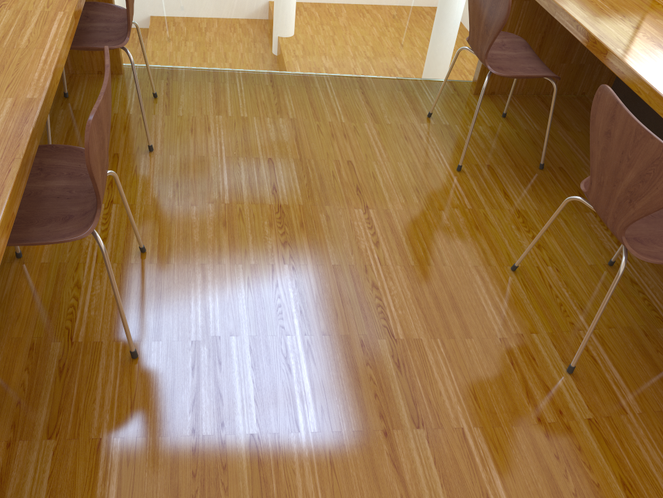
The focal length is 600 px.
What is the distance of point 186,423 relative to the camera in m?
1.47

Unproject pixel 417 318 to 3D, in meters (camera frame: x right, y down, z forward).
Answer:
(0.26, 0.21, 1.80)

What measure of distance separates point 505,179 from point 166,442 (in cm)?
162

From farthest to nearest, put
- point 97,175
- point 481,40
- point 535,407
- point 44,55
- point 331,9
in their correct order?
1. point 331,9
2. point 481,40
3. point 535,407
4. point 44,55
5. point 97,175

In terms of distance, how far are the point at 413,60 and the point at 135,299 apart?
1.82m

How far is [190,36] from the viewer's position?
269cm

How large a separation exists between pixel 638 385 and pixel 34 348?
1.65 m

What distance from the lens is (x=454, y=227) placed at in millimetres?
2133

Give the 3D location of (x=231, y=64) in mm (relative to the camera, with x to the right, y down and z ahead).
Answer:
(-468, -861, 2805)

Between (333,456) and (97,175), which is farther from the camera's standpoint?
(333,456)

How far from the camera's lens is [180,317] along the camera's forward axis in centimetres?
171

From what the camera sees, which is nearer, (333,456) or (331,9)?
(333,456)

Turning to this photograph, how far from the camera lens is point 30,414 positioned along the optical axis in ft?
4.73

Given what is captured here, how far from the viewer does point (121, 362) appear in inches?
62.1

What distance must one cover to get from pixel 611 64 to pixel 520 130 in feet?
2.57

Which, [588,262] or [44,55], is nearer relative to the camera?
[44,55]

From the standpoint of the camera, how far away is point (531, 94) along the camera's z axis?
2.95 metres

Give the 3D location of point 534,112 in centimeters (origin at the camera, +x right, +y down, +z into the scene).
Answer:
(95, -64, 282)

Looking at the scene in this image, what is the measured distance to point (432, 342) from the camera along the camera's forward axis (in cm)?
173

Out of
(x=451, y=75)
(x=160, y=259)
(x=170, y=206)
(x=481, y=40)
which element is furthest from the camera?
(x=451, y=75)

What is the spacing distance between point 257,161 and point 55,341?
3.34 feet

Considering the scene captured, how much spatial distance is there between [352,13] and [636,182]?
66.4 inches

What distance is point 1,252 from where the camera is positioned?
105cm
